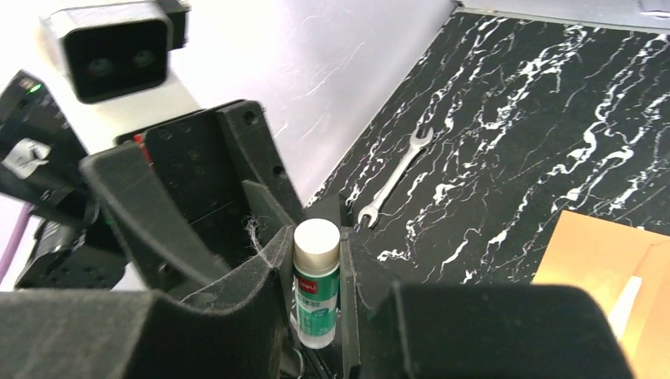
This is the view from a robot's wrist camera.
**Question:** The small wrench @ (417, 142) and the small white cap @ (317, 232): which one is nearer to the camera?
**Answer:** the small white cap

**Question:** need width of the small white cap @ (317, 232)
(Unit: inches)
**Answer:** 0.6in

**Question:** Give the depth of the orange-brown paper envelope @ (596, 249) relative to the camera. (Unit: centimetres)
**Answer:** 41.1cm

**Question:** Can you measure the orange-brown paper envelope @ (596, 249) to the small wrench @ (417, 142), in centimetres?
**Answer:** 33.3cm

